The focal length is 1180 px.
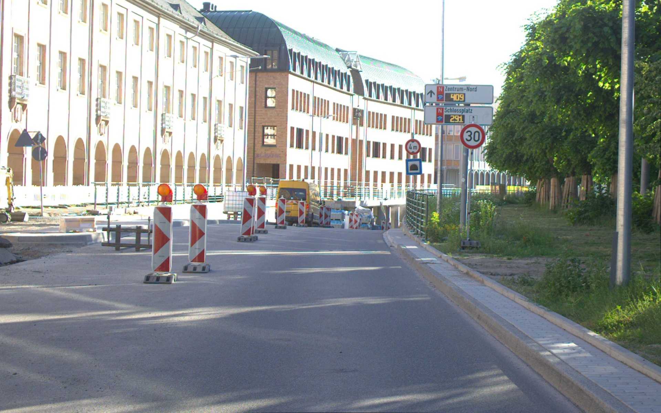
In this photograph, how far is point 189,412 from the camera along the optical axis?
7956 mm

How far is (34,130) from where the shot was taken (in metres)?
56.5

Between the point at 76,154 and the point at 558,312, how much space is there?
5352cm

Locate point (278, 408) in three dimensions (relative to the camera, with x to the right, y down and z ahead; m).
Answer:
(-0.35, 1.44, 8.30)

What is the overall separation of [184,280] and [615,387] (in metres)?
10.7

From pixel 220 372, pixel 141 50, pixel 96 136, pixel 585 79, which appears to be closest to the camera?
pixel 220 372

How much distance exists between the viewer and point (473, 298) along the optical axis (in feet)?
50.0

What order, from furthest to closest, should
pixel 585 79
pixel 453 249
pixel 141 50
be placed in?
pixel 141 50
pixel 585 79
pixel 453 249

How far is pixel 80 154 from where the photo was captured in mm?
63881

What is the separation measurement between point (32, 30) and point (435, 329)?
4635cm

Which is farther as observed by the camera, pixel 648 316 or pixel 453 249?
pixel 453 249

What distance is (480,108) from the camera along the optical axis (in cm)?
3091

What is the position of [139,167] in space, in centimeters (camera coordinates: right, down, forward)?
(-1246, -229, 7780)

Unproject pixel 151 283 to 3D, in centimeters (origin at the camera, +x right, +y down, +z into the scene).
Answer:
(-269, 123, 1793)

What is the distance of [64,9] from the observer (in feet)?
199

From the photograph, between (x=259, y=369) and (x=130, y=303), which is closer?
(x=259, y=369)

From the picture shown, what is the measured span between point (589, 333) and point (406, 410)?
10.7ft

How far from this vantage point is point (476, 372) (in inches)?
392

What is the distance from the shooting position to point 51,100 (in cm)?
5918

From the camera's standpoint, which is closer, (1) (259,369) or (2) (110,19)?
(1) (259,369)

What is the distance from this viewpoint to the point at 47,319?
13163mm

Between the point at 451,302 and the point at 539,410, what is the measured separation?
795 cm

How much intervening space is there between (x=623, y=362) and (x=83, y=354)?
186 inches
